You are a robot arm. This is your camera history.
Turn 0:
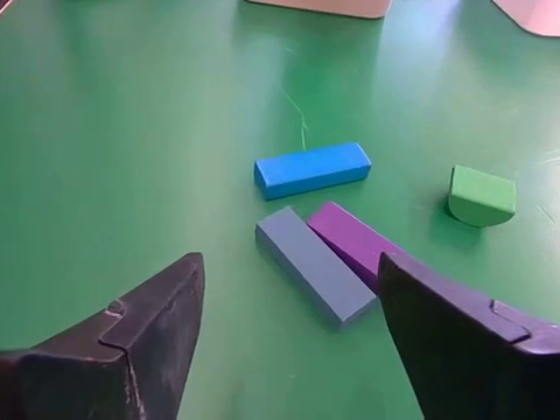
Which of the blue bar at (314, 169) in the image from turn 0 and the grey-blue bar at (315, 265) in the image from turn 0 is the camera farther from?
The blue bar.

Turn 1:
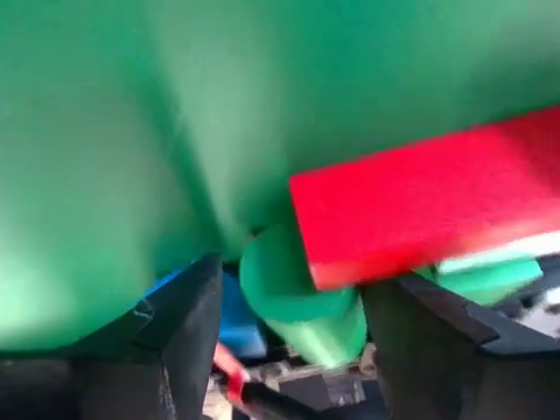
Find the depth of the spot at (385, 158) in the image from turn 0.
11.3 in.

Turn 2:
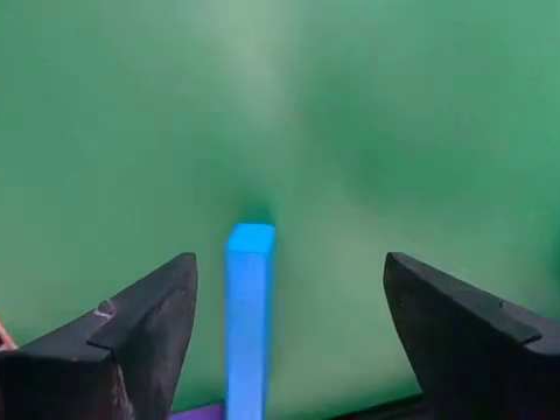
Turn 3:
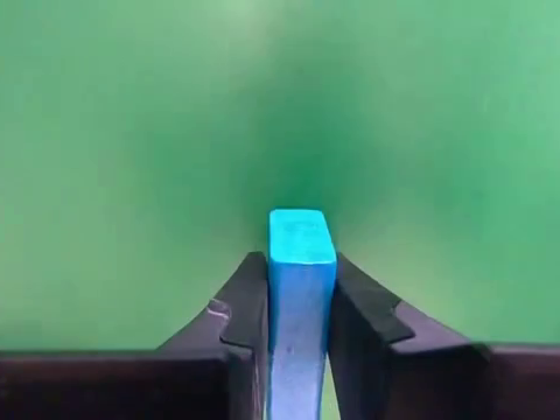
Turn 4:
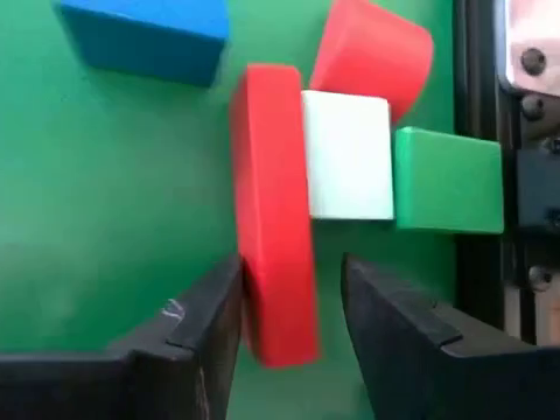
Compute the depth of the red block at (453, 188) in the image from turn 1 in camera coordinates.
3.2 in.

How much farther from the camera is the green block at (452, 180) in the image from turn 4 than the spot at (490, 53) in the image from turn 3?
0.9 in.

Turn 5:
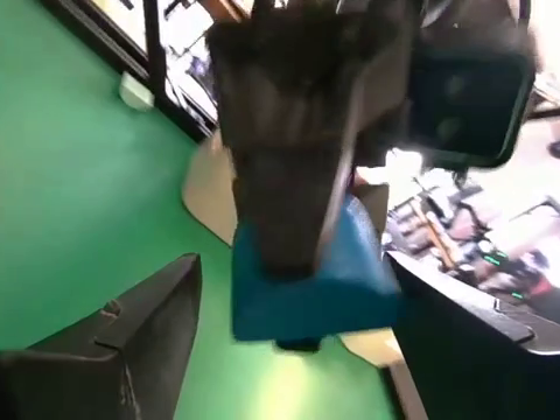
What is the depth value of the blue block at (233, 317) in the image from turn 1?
4.3 in.

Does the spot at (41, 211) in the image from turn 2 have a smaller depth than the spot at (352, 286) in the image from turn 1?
No.

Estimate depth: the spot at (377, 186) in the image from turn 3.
4.4 in.

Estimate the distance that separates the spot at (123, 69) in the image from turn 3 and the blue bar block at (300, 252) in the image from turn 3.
2.8 in.

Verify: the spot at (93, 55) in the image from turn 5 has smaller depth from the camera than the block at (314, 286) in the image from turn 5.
No.

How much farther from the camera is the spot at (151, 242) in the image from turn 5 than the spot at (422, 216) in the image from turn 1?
10.2 in.

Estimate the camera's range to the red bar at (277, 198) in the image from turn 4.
3.9 in.

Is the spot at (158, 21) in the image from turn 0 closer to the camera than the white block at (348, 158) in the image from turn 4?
No.

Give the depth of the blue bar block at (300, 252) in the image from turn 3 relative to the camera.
3.5 in.

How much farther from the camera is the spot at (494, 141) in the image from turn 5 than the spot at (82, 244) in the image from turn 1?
1.7 in.

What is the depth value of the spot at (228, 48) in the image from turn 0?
14.8 in.

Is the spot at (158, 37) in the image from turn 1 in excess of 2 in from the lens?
Yes.

